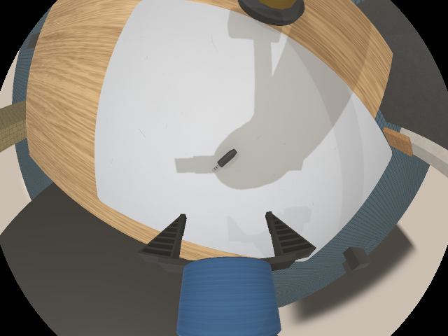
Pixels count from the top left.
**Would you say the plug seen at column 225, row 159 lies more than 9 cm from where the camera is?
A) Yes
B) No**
A

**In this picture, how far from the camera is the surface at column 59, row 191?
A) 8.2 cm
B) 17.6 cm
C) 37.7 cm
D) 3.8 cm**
C

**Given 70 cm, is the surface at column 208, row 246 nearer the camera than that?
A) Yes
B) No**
A

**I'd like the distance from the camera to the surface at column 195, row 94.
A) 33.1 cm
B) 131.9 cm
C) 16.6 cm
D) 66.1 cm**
C

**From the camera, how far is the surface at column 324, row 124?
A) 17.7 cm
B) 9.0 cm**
A

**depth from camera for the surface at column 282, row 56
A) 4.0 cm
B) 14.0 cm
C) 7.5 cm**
B

